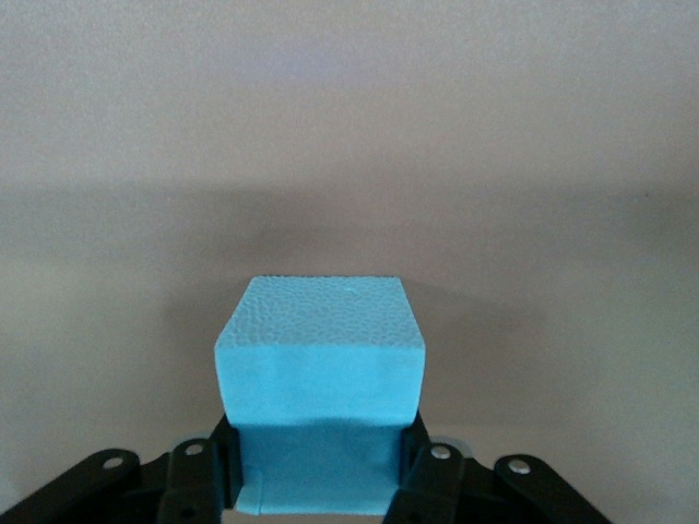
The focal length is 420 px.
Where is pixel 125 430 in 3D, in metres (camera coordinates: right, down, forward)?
(-0.111, 0.080, 0.204)

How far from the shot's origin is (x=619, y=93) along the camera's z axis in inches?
5.85

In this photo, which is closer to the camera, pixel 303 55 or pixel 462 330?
pixel 303 55

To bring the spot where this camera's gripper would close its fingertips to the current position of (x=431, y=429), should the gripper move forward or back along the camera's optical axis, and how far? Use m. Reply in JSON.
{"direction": "forward", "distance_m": 0.042}

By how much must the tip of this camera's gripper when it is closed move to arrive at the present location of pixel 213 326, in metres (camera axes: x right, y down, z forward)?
(-0.050, -0.036, 0.018)

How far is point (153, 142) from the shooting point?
153mm

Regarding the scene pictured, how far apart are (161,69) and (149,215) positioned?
53 millimetres

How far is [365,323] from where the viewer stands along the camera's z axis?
0.127 metres

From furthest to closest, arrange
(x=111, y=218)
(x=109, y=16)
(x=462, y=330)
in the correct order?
1. (x=462, y=330)
2. (x=111, y=218)
3. (x=109, y=16)

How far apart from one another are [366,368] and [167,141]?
109mm

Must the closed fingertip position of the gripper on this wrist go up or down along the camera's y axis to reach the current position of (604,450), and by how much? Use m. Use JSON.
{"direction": "down", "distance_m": 0.031}

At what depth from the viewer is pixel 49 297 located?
0.176m

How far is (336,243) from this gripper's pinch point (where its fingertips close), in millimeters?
71

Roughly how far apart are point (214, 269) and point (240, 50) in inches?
3.21

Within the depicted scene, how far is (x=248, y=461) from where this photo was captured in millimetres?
125

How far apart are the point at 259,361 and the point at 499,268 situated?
10.7cm

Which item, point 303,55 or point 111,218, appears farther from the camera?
point 111,218

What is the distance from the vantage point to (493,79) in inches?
5.76

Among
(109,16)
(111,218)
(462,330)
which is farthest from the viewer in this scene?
(462,330)

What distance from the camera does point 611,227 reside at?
0.168 meters

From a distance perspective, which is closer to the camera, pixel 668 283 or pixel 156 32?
pixel 156 32

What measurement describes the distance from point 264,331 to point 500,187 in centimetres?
10.3

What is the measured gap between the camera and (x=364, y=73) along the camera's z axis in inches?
5.72

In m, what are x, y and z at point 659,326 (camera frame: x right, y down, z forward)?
(0.136, 0.027, 0.186)

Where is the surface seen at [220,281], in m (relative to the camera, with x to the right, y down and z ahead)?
(-0.054, 0.006, 0.173)

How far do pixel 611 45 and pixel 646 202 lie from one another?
0.061 m

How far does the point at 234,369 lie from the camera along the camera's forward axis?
0.375ft
